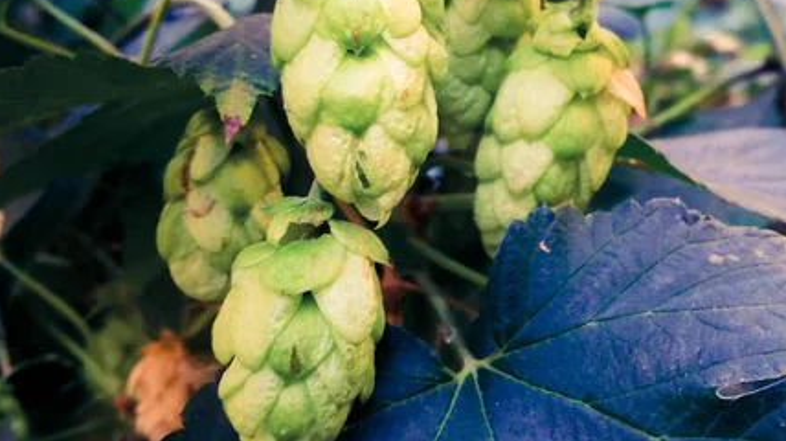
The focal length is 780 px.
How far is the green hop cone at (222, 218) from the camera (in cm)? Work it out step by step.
Endpoints: (256, 118), (178, 287)
True span ≈ 3.0 cm
Span in pixels = √((256 − 178)² + (287 − 118)²) = 186 px
Depth = focal length × true span / span in pixels = 780 × 3.0 / 186 = 12.6 cm
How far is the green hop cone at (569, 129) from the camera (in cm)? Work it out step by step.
Endpoints: (615, 34), (483, 245)
True span ≈ 3.8 cm
Span in pixels = √((615 − 483)² + (245 − 34)²) = 249 px
Depth = focal length × true span / span in pixels = 780 × 3.8 / 249 = 11.9 cm
